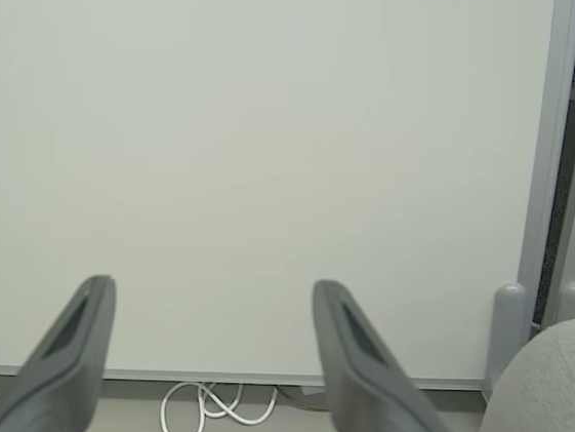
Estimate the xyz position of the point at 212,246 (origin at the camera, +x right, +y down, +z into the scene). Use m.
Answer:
(-0.111, 0.045, 0.728)

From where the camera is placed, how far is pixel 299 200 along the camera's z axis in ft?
2.29

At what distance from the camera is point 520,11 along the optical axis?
0.61m

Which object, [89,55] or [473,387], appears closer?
[89,55]

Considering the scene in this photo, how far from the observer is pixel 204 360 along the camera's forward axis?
31.47 inches

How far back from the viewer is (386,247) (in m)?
0.71

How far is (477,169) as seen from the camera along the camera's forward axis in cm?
67.2

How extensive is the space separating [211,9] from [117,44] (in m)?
0.13

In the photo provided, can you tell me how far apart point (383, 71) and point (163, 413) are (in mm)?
630

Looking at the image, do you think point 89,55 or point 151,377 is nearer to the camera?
point 89,55

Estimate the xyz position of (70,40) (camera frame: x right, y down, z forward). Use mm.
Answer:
(-282, -228, 640)

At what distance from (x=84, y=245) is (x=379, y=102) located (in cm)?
46.9

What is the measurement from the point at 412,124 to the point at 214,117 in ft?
0.81

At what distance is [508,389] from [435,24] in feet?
1.32

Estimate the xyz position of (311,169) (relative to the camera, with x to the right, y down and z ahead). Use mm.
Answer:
(28, -59, 681)

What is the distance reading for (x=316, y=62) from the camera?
636mm

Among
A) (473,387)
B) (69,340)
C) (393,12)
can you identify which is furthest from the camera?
(473,387)

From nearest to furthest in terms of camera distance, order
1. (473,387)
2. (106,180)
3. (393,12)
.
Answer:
(393,12) → (106,180) → (473,387)

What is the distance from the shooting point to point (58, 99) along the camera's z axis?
0.67 m

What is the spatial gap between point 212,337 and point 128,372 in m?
0.17

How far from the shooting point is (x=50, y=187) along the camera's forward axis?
2.329 feet

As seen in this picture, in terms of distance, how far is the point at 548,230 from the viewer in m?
0.71
